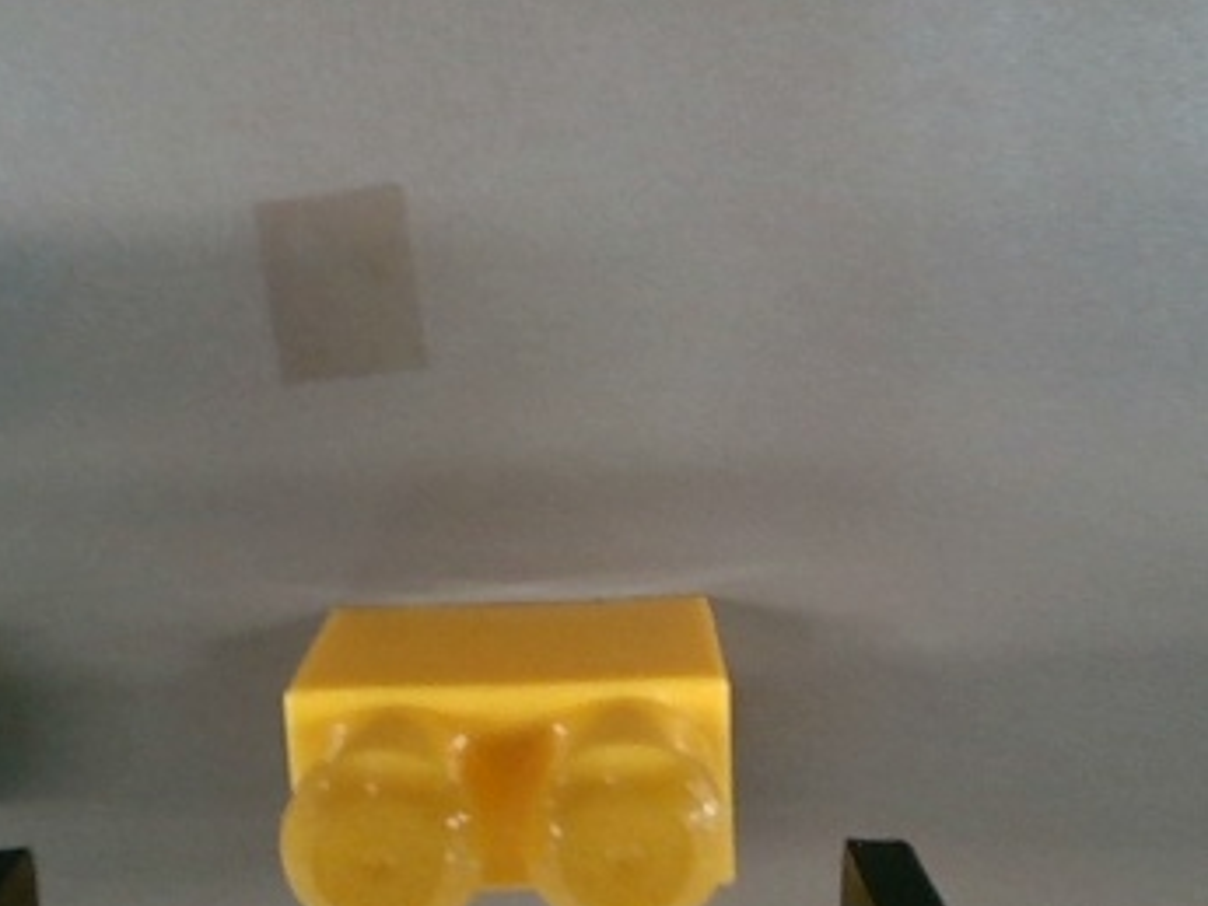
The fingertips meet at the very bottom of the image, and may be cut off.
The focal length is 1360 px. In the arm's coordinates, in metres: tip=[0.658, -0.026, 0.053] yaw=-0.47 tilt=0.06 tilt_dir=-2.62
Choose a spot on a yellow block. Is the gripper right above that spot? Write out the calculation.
Yellow block: pixel (477, 746)
Spot straight below the gripper: (453, 837)
Error right in the image ≈ 0.001 m
Error up in the image ≈ 0.004 m
Image right, in the arm's axes = (cos(yaw), sin(yaw)) = (cos(-0.47), sin(-0.47)) = (0.892, -0.453)
Image up, in the arm's axes = (-sin(yaw), cos(yaw)) = (0.453, 0.892)
Move = error right × image right + error up × image up = 0.001 × (0.892, -0.453) + 0.004 × (0.453, 0.892) = (0.003, 0.003) m
Goal = tip + move = (0.658, -0.026) + (0.003, 0.003) = (0.661, -0.023) m
Length of the move = √(0.003² + 0.003²) = 0.004 m
Lined up (within 0.02 m)? 0.004 < 0.02, so yes
